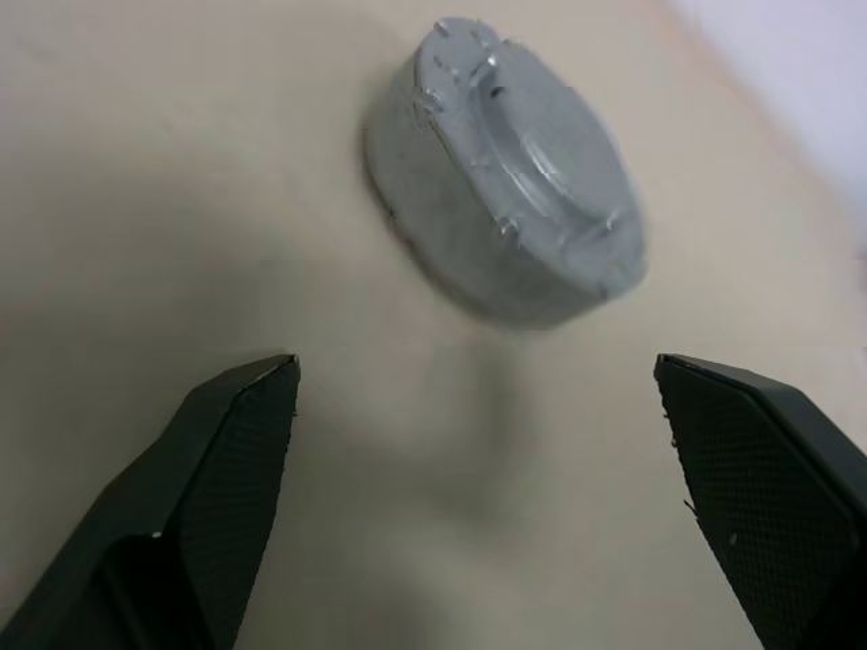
[INFO] the grey motor housing grip opening: 8 cm
